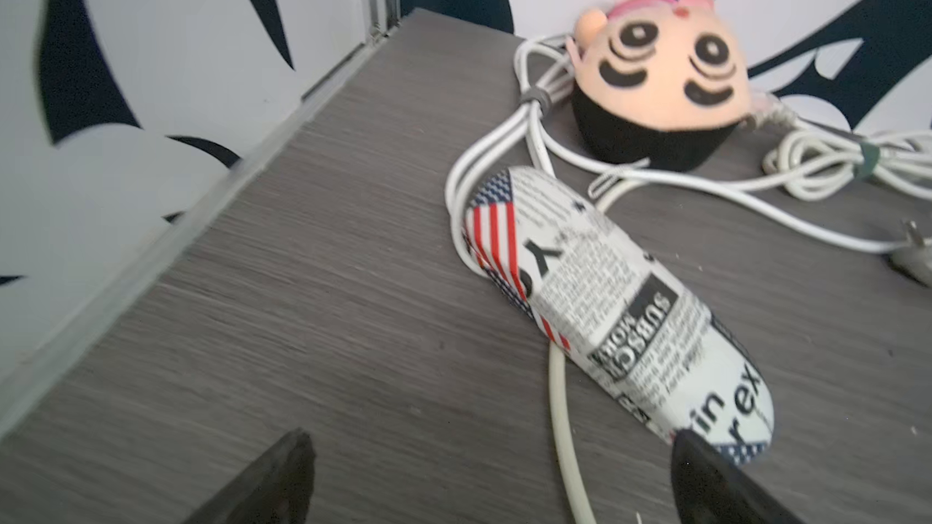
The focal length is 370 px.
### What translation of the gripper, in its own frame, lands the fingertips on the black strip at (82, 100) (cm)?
20.4 cm left, then 6.5 cm up, then 13.7 cm forward

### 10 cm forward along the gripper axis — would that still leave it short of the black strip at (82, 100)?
Yes

